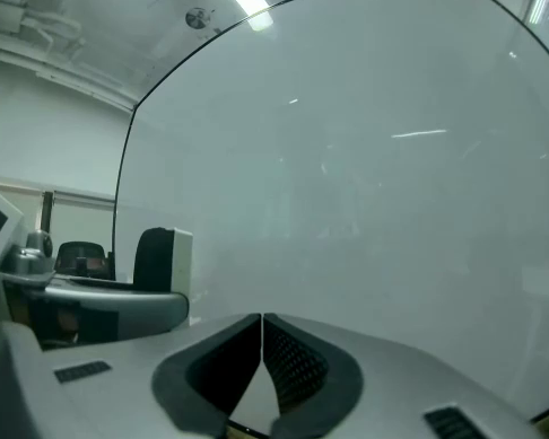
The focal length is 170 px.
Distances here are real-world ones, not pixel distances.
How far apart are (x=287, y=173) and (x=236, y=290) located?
14.6 centimetres

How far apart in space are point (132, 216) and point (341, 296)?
1.478 feet

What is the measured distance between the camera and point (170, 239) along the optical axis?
0.121 m

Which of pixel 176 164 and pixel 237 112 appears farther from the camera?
pixel 176 164

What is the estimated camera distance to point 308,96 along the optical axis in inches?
7.20

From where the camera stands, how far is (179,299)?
0.346ft

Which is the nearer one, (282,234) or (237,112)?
(282,234)

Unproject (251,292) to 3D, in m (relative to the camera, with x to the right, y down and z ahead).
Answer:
(-0.025, 0.082, 0.180)

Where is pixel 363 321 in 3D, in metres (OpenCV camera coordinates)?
(0.082, 0.090, 0.132)

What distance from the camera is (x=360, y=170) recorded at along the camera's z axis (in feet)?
0.497

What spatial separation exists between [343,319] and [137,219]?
42.6 centimetres

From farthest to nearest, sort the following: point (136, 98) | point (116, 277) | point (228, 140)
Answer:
point (136, 98) → point (116, 277) → point (228, 140)

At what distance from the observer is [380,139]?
0.481 ft

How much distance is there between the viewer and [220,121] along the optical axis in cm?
23.7

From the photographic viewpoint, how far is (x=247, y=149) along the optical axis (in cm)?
20.8

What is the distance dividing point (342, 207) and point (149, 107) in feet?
1.969

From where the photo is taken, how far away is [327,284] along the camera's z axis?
0.492 feet

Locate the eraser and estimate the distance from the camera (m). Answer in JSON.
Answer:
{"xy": [165, 260], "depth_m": 0.117}
